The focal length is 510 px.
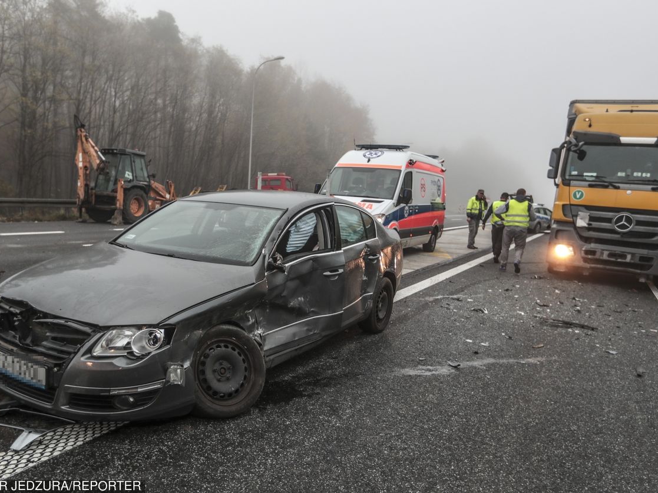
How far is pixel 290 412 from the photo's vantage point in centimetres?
350

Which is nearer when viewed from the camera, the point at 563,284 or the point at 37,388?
the point at 37,388

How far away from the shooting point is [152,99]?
3683 cm

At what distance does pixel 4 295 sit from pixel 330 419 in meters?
2.20

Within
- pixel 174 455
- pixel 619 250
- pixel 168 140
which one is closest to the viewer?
pixel 174 455

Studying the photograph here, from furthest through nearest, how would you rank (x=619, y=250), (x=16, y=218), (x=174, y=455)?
(x=16, y=218) → (x=619, y=250) → (x=174, y=455)

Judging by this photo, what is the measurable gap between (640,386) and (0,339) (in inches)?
192

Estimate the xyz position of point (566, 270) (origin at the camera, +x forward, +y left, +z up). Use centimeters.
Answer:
(997, -464, -48)

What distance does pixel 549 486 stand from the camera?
9.15 ft

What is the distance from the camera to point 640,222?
864cm

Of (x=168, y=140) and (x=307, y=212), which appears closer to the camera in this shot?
(x=307, y=212)

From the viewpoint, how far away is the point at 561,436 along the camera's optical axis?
11.1 ft

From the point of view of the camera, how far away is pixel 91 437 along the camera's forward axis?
296 cm

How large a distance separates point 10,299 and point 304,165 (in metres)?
53.1

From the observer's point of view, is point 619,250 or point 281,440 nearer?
point 281,440

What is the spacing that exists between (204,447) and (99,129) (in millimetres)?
34969

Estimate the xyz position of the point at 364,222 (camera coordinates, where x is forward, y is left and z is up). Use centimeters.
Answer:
(541, -37, 25)

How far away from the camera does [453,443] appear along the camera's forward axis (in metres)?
3.21

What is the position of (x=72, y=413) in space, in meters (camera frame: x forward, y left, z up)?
(2.81, 1.40, -0.91)

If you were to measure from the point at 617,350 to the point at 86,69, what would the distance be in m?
32.7

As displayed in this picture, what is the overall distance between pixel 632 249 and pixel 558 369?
5160 mm

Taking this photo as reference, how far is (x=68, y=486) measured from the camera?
8.22 feet

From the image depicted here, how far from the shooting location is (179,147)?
4098 cm
